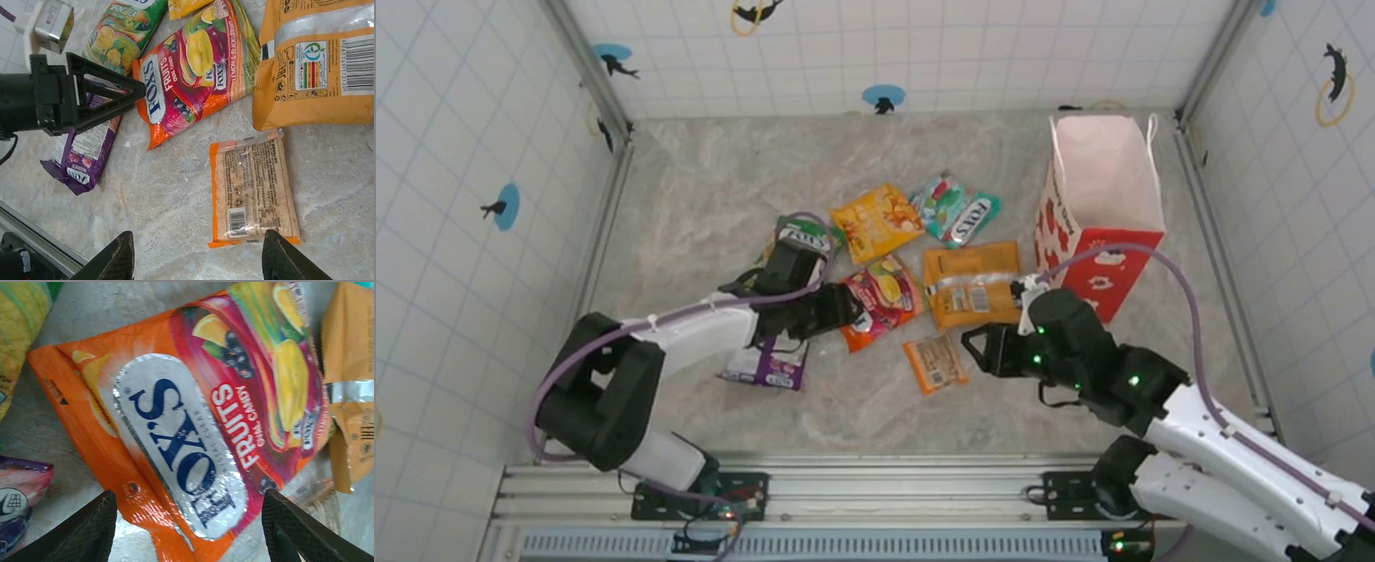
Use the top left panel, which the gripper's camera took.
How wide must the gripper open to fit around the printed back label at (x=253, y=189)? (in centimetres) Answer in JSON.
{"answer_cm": 6.7}

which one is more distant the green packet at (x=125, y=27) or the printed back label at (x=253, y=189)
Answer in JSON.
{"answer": "green packet"}

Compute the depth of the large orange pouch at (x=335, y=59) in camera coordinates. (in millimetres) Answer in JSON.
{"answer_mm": 196}

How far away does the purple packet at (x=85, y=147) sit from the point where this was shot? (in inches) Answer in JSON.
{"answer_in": 14.5}

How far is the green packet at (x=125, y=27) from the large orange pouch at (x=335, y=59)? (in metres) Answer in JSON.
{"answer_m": 0.281}

